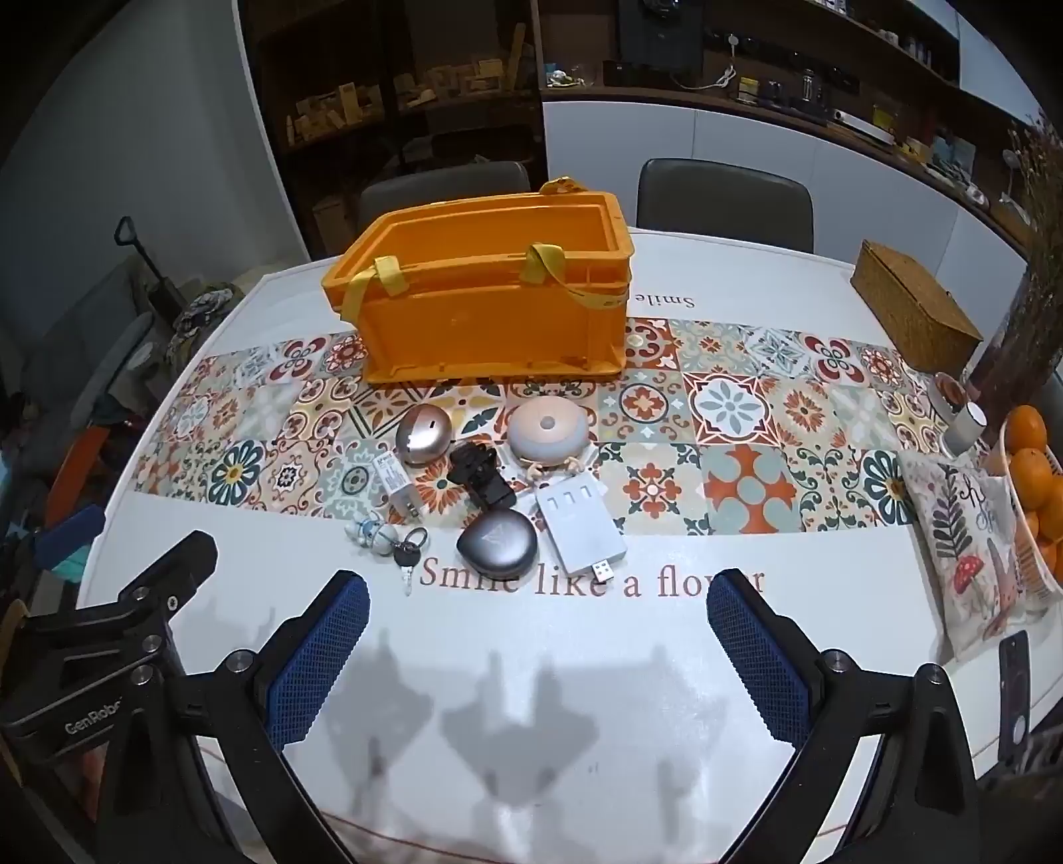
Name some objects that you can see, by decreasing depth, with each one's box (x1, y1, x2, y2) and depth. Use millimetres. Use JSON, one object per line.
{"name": "dark gray chair", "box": [357, 162, 530, 233], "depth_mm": 675}
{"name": "dark gray chair", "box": [636, 158, 814, 253], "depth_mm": 605}
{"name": "rose gold oval device", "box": [395, 403, 452, 466], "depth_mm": 358}
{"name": "orange plastic crate", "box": [322, 191, 634, 383], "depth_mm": 356}
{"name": "key", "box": [393, 539, 421, 596], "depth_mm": 315}
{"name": "white power strip", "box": [535, 472, 627, 582], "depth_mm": 302}
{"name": "dark gray oval device", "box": [456, 508, 537, 581], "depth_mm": 294}

